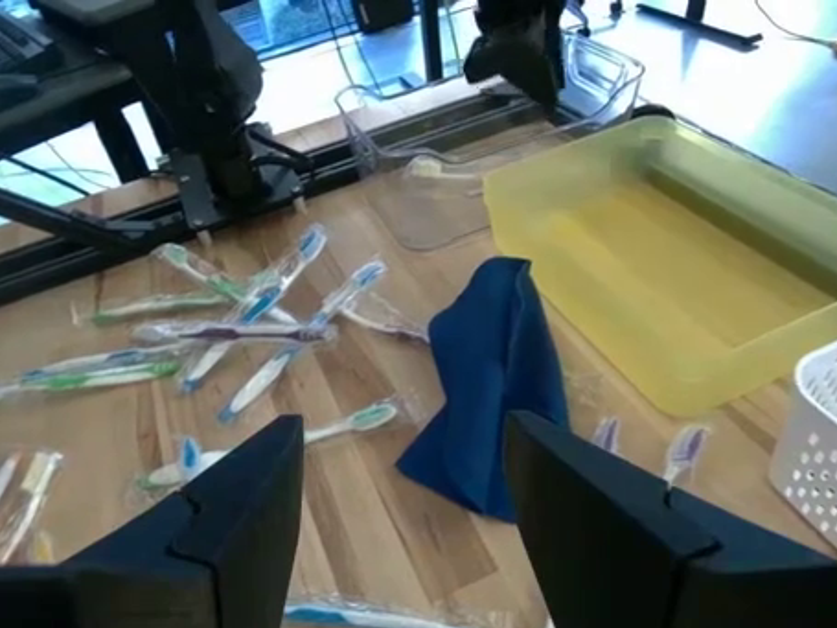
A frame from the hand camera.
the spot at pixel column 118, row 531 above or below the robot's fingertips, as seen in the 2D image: Below.
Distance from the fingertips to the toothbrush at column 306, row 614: 26 cm.
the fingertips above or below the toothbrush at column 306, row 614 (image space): Above.
